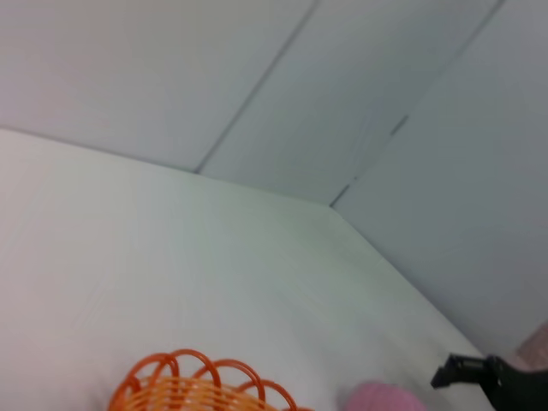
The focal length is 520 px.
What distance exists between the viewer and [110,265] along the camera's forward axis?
40.4 centimetres

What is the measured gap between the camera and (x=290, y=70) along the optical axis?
2.057ft

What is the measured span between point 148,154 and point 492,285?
56.0 cm

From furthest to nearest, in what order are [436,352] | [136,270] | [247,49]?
1. [436,352]
2. [247,49]
3. [136,270]

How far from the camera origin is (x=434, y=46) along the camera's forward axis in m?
0.80

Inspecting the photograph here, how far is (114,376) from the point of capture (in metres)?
0.32

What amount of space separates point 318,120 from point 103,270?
0.43 meters

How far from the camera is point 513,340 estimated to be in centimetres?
77.9

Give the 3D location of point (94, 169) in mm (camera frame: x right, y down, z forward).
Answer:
(-167, -37, 503)

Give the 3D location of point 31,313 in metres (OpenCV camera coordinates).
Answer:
(-0.145, 0.065, 0.322)

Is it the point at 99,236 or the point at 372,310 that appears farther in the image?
the point at 372,310

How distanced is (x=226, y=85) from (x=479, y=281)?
516mm

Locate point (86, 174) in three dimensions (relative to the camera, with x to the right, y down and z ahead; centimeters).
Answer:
(-16.8, -3.1, 48.5)

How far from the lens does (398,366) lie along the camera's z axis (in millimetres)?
594

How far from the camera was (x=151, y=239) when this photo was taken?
469mm

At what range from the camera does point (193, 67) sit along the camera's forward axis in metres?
0.53

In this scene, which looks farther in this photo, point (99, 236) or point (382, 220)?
point (382, 220)

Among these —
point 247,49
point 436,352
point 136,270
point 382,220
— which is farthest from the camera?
point 382,220

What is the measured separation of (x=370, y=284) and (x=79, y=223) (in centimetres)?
46.4

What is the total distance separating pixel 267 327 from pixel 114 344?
16.9 centimetres

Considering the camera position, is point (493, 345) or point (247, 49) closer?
point (247, 49)

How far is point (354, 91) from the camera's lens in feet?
2.44

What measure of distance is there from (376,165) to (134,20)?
1.920ft
